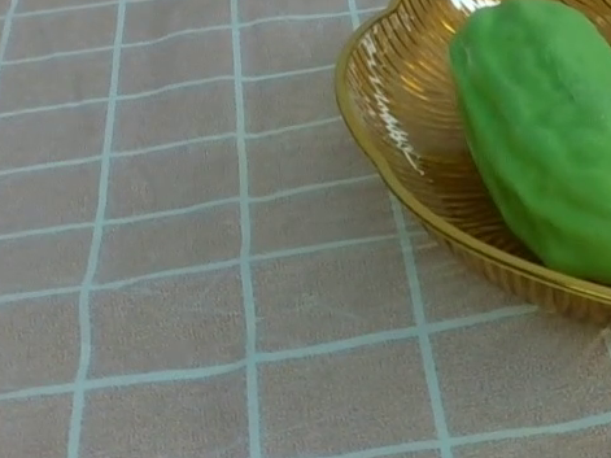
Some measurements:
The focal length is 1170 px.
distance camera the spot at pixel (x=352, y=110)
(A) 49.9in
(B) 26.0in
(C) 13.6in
(C)
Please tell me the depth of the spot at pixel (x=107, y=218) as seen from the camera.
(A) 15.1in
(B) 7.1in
(A)
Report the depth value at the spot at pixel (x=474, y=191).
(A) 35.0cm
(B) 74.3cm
(A)
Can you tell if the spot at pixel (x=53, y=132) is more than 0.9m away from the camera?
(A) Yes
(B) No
(B)
